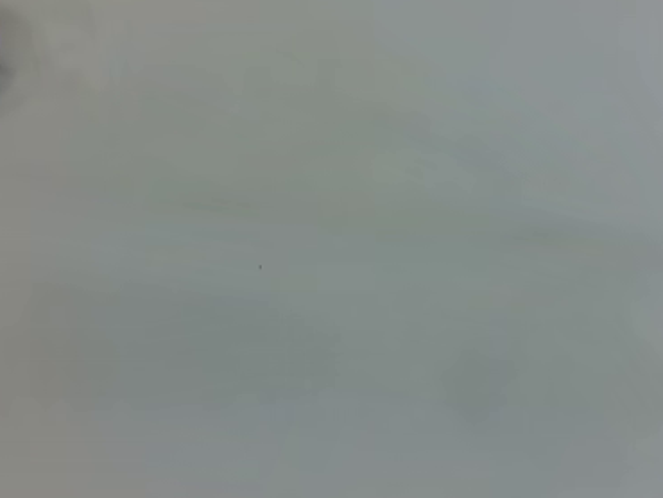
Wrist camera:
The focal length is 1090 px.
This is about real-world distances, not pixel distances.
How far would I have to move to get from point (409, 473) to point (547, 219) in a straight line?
around 15.1 cm

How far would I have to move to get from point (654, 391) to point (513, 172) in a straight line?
around 13.3 cm

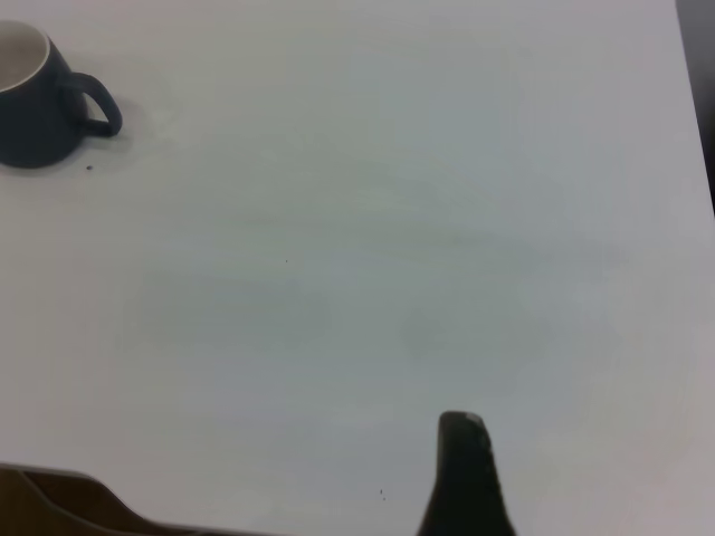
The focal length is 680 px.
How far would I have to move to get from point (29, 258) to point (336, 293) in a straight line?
around 23.4 cm

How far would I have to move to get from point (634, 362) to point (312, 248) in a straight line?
around 25.1 cm

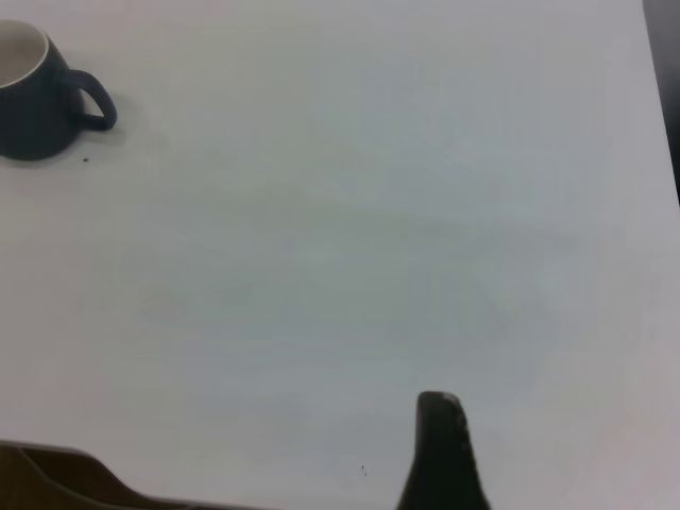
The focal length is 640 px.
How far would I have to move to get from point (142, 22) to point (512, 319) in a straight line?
around 45.2 cm

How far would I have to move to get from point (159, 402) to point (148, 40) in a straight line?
around 36.0 cm

